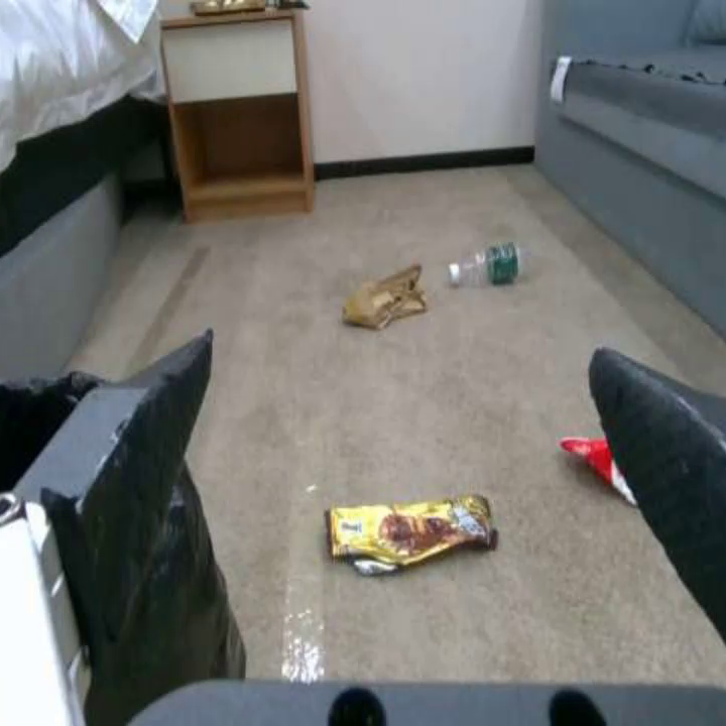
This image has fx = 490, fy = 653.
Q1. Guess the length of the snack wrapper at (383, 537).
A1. close to 19.7 cm

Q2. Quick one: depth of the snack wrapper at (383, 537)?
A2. 59.2 cm or so.

